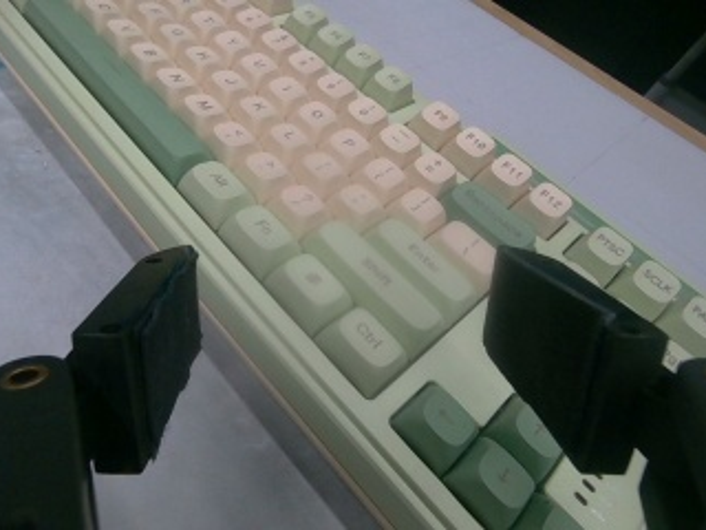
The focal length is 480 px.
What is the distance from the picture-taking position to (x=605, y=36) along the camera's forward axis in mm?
1535

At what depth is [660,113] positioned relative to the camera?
0.454 m

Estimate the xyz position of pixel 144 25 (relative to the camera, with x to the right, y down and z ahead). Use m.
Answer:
(-0.091, -0.105, 0.200)

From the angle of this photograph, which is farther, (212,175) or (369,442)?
(212,175)

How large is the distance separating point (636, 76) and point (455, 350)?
1665 mm

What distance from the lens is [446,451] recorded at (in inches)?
4.88

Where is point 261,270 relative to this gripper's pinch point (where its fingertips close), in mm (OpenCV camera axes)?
(-26, -5, 32)

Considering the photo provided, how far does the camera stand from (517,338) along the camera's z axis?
95 mm

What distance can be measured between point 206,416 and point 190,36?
0.160m

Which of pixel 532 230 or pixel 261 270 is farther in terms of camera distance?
pixel 532 230

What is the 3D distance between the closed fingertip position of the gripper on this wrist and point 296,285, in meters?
0.030

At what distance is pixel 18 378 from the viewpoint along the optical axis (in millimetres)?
63

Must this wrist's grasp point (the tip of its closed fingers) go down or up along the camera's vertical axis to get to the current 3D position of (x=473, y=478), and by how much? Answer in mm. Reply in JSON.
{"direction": "down", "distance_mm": 46}

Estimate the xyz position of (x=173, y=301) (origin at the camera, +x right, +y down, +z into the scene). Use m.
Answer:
(-0.031, 0.006, 0.079)

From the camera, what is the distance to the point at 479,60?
358mm

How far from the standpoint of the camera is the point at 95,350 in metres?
0.064

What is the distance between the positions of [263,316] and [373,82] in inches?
5.03

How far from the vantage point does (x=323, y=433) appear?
0.434 ft

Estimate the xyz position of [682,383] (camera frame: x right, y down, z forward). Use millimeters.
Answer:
(44, 16, 69)

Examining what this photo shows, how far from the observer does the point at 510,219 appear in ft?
0.596

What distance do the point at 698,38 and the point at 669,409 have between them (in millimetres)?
1667

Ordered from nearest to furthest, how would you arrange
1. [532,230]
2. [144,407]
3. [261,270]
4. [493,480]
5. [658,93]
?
1. [144,407]
2. [493,480]
3. [261,270]
4. [532,230]
5. [658,93]

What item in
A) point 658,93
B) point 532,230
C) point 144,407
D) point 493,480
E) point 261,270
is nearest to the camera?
point 144,407

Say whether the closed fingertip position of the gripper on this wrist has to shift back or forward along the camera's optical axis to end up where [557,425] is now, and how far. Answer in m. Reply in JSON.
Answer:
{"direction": "back", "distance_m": 0.029}

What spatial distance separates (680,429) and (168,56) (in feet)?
0.677

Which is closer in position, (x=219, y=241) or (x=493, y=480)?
(x=493, y=480)

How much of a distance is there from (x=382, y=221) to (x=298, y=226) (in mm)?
31
